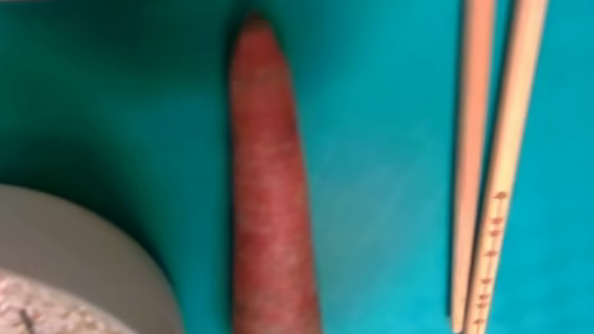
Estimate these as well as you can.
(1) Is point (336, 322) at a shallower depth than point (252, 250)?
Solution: No
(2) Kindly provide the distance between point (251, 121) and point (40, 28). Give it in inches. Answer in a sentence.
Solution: They're about 2.2 in apart.
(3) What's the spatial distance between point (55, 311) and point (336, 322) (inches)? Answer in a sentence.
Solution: I get 3.5 in.
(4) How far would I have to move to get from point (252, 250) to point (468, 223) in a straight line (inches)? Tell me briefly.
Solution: 2.7 in
